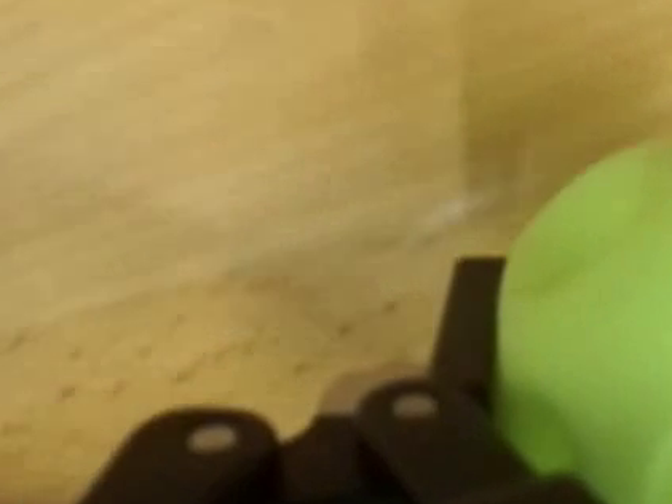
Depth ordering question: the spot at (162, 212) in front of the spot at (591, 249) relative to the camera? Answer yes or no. No
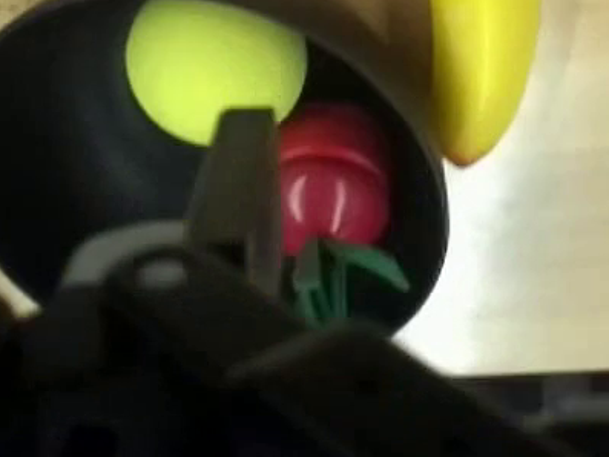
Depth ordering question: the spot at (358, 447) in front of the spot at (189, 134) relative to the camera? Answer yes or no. Yes
